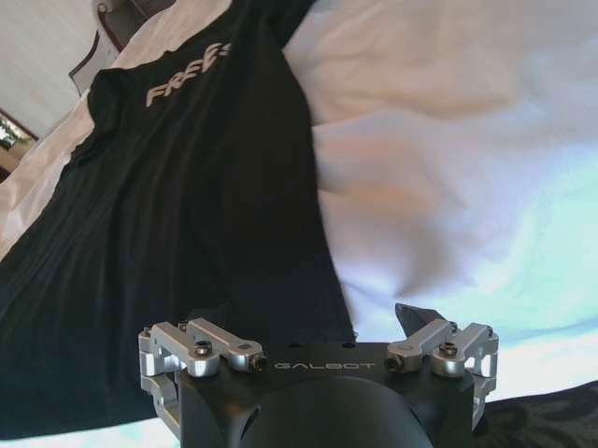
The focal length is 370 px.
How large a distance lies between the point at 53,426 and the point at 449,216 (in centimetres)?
37.3

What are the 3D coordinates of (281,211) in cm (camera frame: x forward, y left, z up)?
(25.3, 0.8, 1.1)

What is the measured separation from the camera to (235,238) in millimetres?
258

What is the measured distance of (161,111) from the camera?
505 mm

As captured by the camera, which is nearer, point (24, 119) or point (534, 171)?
point (534, 171)

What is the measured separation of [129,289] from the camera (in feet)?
1.02

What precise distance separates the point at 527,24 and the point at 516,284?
15.0 centimetres

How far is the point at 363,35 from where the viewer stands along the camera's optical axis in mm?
325

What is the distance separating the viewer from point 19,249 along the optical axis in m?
0.50

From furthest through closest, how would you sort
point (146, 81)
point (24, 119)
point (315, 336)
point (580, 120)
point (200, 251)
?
point (24, 119)
point (146, 81)
point (200, 251)
point (315, 336)
point (580, 120)

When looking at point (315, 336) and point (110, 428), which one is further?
point (110, 428)

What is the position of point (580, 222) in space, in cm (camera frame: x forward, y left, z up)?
(18.0, -14.3, 0.2)

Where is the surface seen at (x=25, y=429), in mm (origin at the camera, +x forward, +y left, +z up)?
(331, 243, -184)

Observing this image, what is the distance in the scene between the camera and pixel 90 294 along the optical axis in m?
0.34

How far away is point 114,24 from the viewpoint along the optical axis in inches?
108.74

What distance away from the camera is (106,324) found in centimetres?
31.4

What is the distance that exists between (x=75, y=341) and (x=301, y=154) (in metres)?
0.26

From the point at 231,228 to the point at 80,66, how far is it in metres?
4.14

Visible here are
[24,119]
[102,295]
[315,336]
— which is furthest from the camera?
[24,119]

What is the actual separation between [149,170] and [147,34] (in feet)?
4.16

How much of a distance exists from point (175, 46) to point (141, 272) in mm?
610

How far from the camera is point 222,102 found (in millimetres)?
335
